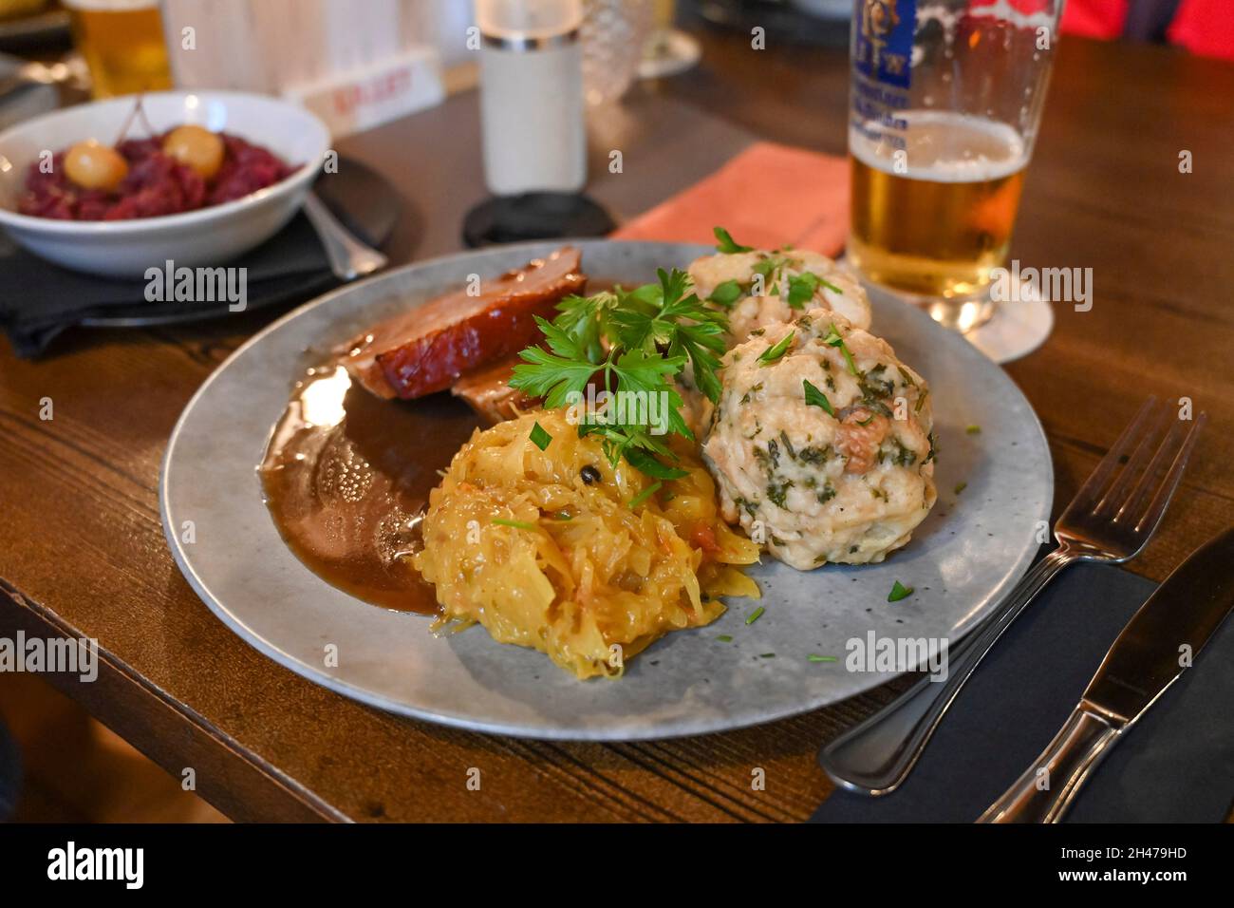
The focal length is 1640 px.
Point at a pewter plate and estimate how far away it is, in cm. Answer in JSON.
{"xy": [678, 661], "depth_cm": 45.9}
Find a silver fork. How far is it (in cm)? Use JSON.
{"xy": [1081, 539], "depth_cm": 51.4}
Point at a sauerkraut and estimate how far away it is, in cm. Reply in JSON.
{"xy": [575, 546], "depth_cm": 48.2}
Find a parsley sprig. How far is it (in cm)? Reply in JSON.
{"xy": [628, 362], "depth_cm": 50.1}
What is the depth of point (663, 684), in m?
0.451
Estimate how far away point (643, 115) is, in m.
0.859
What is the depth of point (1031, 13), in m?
0.589
